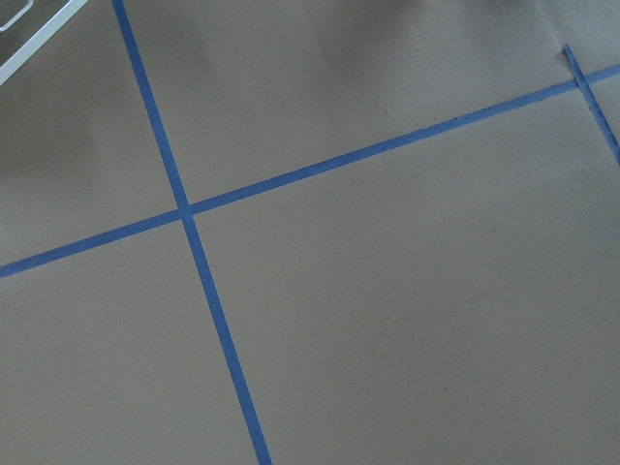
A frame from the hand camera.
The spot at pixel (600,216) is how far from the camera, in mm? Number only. 418
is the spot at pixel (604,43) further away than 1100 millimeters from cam No.
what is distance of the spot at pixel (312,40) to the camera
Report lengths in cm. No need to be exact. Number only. 44
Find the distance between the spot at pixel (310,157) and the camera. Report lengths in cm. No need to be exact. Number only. 42
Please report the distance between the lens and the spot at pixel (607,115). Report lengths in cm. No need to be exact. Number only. 44
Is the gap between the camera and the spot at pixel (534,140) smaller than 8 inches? No.
